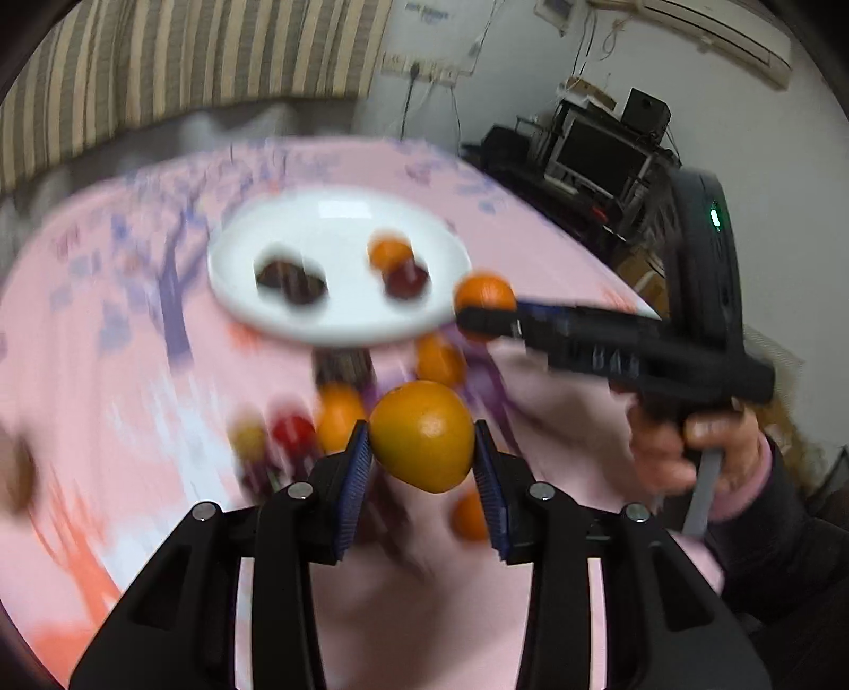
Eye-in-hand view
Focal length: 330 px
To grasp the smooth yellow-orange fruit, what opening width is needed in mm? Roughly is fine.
38 mm

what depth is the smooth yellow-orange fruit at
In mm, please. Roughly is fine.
108 mm

